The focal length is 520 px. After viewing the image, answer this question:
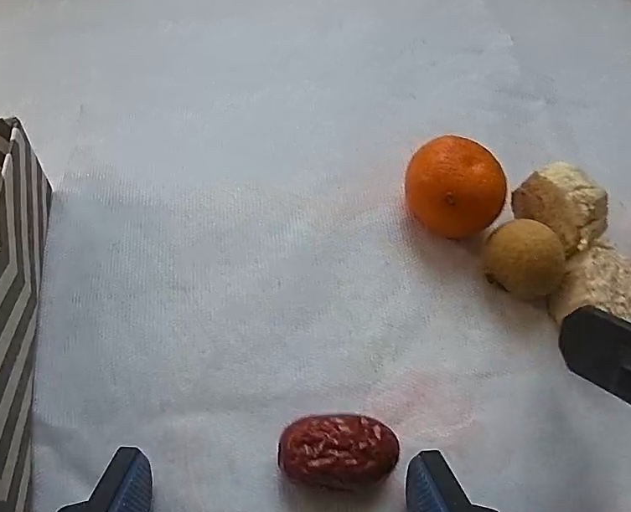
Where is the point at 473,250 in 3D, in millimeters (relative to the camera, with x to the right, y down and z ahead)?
(51, -3, 162)

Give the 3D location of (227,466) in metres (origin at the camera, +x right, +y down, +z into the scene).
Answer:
(-0.022, 0.052, 0.119)

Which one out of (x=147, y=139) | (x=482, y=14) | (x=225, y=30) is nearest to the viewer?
(x=147, y=139)

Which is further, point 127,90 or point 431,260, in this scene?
point 127,90

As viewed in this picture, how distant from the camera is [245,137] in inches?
6.87

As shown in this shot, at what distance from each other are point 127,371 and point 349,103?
12.4 centimetres

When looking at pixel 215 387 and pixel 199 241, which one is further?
pixel 199 241

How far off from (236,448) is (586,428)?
0.342ft

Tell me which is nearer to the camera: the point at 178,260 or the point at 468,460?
the point at 468,460

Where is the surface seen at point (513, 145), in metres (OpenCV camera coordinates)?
(0.077, -0.045, 0.190)

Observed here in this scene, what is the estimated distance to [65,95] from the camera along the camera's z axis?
0.589 feet

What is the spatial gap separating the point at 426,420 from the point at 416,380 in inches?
0.46

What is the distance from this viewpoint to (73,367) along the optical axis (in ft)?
0.417

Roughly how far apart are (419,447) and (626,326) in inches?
2.48

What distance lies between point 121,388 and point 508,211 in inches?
5.41

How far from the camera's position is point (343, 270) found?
0.152m

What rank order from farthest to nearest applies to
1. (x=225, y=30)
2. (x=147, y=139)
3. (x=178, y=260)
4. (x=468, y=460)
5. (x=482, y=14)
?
(x=482, y=14), (x=225, y=30), (x=147, y=139), (x=178, y=260), (x=468, y=460)

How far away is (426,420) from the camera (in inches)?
5.19

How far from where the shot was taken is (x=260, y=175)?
0.546ft

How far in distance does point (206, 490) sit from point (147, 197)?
92 mm

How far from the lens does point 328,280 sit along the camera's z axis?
0.150 metres

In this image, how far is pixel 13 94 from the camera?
0.179 metres

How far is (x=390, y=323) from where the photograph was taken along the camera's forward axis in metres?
0.145
